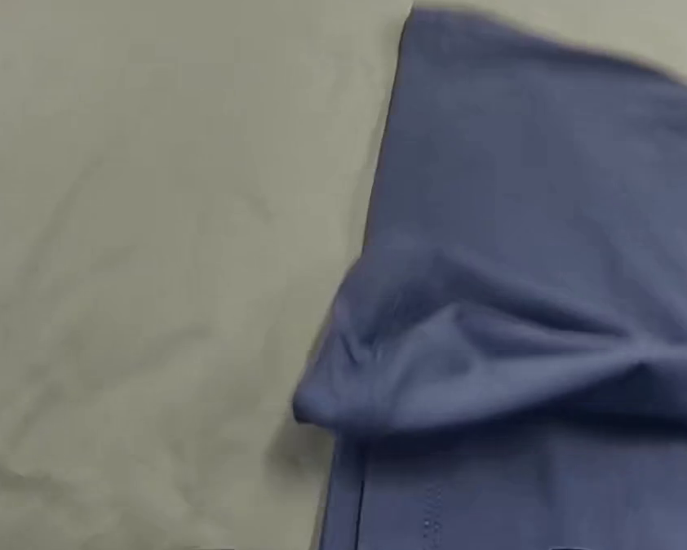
more distant of point 86,238 / point 45,65 - point 45,65
point 175,231 observed depth - 6.2 in
point 46,73 distance from lens - 9.8 in
point 249,73 or point 250,21 in front - point 249,73
point 403,36 depth value - 9.4 in
3D distance between point 403,36 and point 86,238 - 7.5 in
